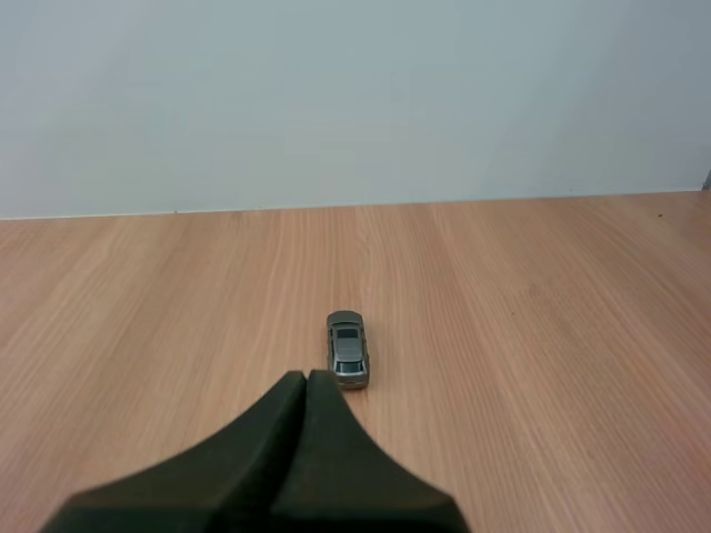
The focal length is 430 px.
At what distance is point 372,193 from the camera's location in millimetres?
478

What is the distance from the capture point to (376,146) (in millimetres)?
447

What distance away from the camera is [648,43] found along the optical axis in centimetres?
40.2

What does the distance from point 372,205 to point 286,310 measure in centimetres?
19.1

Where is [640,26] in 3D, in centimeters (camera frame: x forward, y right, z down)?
(39.2, 25.9, -22.6)

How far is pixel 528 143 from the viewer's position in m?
0.45

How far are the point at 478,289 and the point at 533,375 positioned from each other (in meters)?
0.09

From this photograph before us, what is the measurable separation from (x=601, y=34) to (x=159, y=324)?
46.3 cm

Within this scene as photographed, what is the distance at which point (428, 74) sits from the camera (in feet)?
1.34

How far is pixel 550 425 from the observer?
249 millimetres

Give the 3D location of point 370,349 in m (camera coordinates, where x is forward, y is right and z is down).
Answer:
(0.304, 0.009, 0.055)

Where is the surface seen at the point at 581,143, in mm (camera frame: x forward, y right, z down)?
(456, 238, -136)

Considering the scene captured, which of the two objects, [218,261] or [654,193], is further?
[654,193]

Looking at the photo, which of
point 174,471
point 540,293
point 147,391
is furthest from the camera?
point 540,293

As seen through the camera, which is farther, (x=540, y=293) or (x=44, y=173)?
(x=44, y=173)

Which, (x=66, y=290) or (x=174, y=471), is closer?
(x=174, y=471)

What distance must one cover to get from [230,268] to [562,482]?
0.30 meters

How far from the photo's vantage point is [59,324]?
331 mm

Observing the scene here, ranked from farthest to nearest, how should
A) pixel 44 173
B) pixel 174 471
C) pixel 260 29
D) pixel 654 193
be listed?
pixel 654 193, pixel 44 173, pixel 260 29, pixel 174 471

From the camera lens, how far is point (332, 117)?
427 mm

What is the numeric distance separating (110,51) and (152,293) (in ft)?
0.73

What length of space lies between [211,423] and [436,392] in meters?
0.14

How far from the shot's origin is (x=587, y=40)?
15.62 inches
